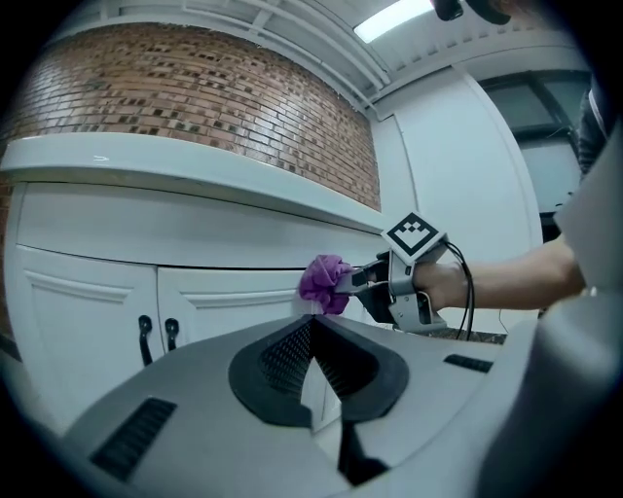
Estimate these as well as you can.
[request] Judge whether the point at 340,148 lies more than 80 centimeters away from the camera. (Y/N)
[reply] Y.
[request] From this vantage point, how far off is the point at 283,325? Round it.
[reply] About 9 centimeters.
[request] the depth at the point at 344,235? Round it.
[reply] About 33 centimeters.
